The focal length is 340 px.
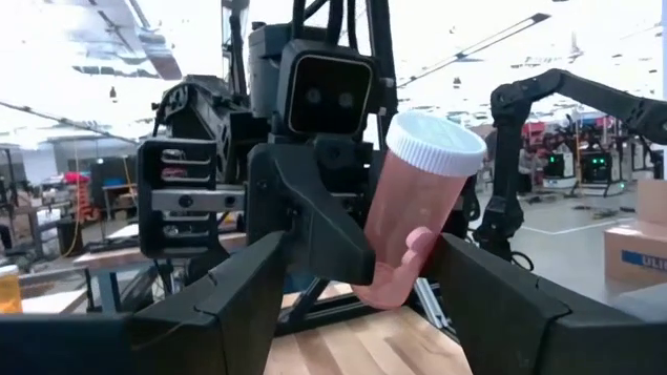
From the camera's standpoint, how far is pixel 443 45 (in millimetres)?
4587

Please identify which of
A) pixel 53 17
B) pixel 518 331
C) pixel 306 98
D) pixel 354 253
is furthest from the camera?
pixel 53 17

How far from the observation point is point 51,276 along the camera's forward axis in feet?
12.865

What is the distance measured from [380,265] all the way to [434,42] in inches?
198.85

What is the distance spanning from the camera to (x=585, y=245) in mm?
3424

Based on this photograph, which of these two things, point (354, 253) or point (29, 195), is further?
point (29, 195)

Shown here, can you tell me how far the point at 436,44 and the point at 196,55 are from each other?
3.187 m

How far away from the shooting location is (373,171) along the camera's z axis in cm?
17.6

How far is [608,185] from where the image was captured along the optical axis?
5.088 metres

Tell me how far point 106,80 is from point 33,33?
82.2 cm

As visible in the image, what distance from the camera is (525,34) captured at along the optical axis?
4.569 m

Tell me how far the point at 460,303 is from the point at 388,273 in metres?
0.021

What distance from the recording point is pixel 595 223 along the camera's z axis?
4.149 metres

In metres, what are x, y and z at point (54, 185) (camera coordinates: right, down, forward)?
(-3.646, -0.028, 4.422)

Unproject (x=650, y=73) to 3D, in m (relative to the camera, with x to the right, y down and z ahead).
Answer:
(4.527, -1.635, 4.786)

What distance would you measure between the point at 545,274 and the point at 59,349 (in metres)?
3.339

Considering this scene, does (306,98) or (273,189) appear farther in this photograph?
(306,98)

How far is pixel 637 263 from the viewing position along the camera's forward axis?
2415mm

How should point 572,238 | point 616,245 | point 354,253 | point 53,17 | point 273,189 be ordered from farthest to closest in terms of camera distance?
point 53,17, point 572,238, point 616,245, point 273,189, point 354,253

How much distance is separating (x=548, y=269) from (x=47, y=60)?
231.31 inches

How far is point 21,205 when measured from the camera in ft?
14.147

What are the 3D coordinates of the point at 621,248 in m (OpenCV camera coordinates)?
(2.164, 0.458, 2.510)

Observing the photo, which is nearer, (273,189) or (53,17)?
(273,189)
